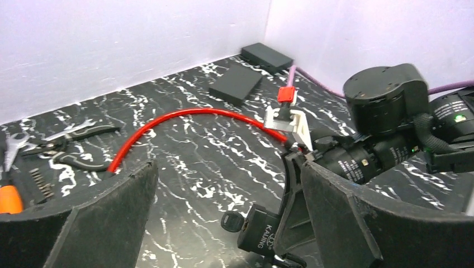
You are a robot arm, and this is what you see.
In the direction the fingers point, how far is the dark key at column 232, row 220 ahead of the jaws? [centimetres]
2.9 centimetres
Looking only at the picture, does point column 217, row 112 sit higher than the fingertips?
yes
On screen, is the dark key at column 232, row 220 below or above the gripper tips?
below
